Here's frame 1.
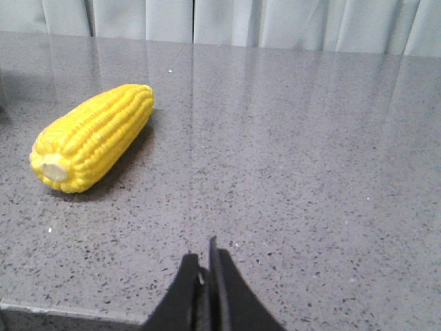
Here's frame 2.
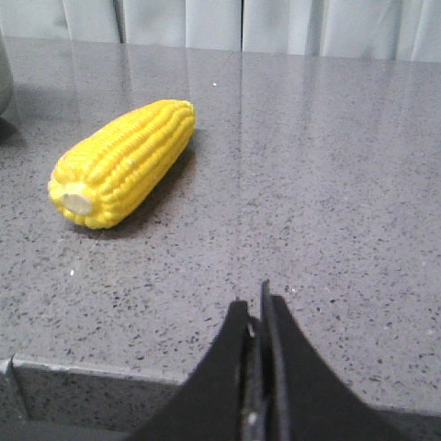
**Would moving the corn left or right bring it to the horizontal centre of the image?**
Right

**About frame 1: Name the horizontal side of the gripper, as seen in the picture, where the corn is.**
Left

